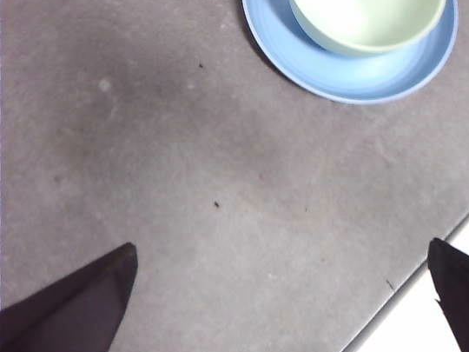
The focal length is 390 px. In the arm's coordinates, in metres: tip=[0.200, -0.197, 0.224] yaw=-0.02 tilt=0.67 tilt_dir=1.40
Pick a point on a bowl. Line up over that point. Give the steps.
Bowl: at (363, 2)
Spot straight below the gripper: (256, 269)
Gap right in the image ≈ 0.100 m
Gap up in the image ≈ 0.251 m
Image right, in the arm's axes = (cos(yaw), sin(yaw)) = (cos(-0.02), sin(-0.02)) = (1.000, -0.020)
Image up, in the arm's axes = (-sin(yaw), cos(yaw)) = (0.020, 1.000)
Move = gap right · image right + gap up · image up = 0.100 · (1.000, -0.020) + 0.251 · (0.020, 1.000) = (0.105, 0.249) m
Goal = tip + move = (0.200, -0.197) + (0.105, 0.249) = (0.305, 0.052) m
Distance to move = √(0.105² + 0.249²) = 0.270 m
Lined up already (within 0.02 m)? 0.270 ≥ 0.02, so no
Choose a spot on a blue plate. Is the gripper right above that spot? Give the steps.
Blue plate: at (385, 77)
Spot straight below the gripper: (256, 269)
Gap right in the image ≈ 0.117 m
Gap up in the image ≈ 0.171 m
Image right, in the arm's axes = (cos(yaw), sin(yaw)) = (cos(-0.02), sin(-0.02)) = (1.000, -0.020)
Image up, in the arm's axes = (-sin(yaw), cos(yaw)) = (0.020, 1.000)
Move = gap right · image right + gap up · image up = 0.117 · (1.000, -0.020) + 0.171 · (0.020, 1.000) = (0.120, 0.169) m
Goal = tip + move = (0.200, -0.197) + (0.120, 0.169) = (0.320, -0.028) m
Distance to move = √(0.120² + 0.169²) = 0.207 m
Lined up (within 0.02 m)? 0.207 ≥ 0.02, so no
